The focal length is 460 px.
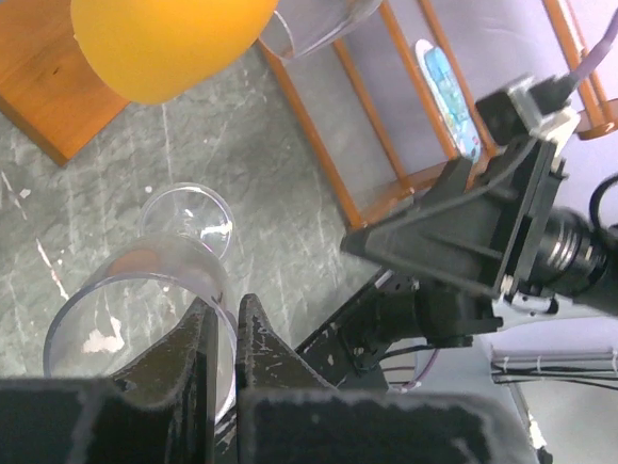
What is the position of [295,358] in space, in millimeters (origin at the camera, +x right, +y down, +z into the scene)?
(-3, 25, 89)

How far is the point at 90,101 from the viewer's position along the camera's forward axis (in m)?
0.377

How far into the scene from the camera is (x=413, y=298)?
1.968ft

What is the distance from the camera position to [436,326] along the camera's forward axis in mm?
556

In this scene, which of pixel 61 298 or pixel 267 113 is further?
pixel 267 113

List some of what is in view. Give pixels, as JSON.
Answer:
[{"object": "clear wine glass", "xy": [140, 297]}]

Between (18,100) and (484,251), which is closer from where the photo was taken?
(484,251)

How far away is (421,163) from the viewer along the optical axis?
2.521 ft

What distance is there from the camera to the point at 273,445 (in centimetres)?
3.1

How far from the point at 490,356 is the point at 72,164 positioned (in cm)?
78.9

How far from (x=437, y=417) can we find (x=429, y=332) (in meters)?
0.562

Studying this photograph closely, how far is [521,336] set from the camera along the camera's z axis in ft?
2.810

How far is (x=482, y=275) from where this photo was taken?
0.948 feet

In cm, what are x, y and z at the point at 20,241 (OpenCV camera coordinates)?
(-22.0, 0.7, 32.6)

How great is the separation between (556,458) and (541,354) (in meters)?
0.383

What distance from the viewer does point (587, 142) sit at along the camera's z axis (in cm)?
69.7

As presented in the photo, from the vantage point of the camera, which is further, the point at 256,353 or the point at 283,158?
the point at 283,158

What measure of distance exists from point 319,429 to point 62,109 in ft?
1.309
